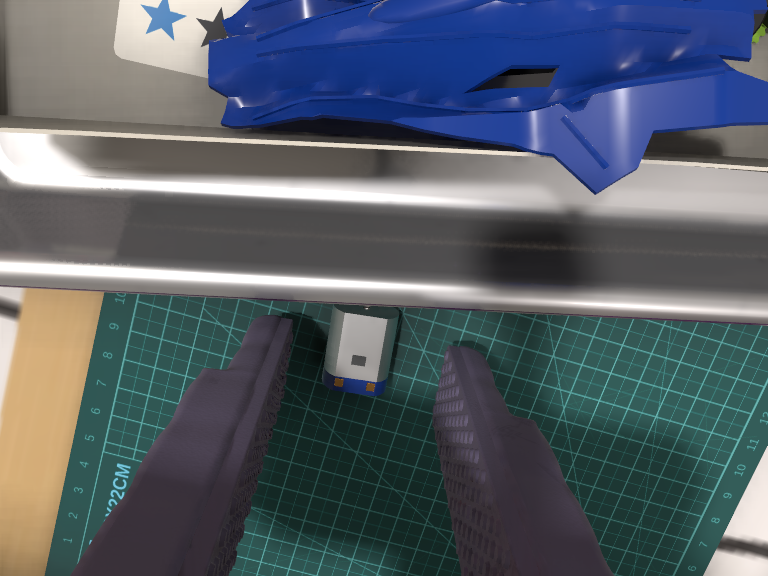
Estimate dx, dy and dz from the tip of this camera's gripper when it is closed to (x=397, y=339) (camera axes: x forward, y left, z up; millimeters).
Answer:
(18, -10, 8)

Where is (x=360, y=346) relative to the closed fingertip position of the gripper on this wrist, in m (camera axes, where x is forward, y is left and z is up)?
(0.002, 0.001, 0.007)

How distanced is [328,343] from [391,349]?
0.019 meters

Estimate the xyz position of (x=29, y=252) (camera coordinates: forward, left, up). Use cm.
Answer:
(18.4, 9.2, 0.9)

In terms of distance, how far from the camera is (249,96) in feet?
0.527

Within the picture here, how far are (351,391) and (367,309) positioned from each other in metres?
0.025

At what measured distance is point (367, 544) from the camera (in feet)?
0.802

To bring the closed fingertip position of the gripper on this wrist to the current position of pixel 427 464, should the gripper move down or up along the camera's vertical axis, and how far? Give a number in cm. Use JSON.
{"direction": "down", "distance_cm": 3.5}

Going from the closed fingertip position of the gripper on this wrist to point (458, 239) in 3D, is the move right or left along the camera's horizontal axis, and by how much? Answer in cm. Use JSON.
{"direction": "right", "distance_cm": 2.7}

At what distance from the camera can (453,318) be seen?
0.731 feet

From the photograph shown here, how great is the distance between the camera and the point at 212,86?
16.0 centimetres

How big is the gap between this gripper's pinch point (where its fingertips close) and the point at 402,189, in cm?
5.4

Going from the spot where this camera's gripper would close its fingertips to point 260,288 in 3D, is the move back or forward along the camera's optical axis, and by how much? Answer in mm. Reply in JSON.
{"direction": "back", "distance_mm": 23}

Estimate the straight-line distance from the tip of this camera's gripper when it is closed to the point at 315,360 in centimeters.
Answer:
2.5

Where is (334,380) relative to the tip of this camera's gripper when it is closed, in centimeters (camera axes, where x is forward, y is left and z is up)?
(0.5, 0.9, -0.4)

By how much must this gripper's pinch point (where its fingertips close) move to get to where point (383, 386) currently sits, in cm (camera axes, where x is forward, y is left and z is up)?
(0.9, -0.6, -0.6)

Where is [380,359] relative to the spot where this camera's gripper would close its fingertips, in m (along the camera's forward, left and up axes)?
(0.003, -0.005, 0.003)

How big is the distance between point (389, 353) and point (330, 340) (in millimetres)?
18

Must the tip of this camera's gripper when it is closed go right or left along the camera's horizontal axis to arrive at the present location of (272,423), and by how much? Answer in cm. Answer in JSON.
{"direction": "left", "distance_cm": 2.2}

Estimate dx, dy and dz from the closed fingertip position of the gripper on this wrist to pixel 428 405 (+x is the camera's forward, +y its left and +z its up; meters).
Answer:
(0.024, -0.020, -0.014)
